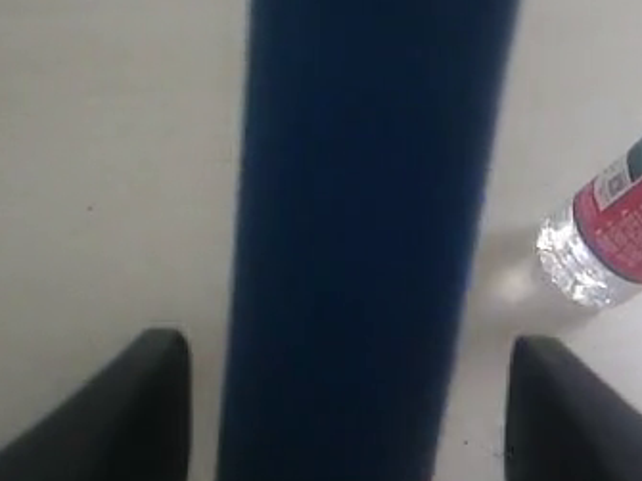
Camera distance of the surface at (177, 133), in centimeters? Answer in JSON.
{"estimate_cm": 45.1}
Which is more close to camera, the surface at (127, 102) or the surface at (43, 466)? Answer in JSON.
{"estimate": "surface at (43, 466)"}
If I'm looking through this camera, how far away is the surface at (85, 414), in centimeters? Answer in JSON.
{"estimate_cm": 9.3}
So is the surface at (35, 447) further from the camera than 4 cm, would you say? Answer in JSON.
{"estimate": true}
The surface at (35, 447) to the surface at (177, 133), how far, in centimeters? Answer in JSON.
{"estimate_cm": 37.3}
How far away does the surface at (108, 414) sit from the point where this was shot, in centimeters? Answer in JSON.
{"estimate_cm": 9.3}
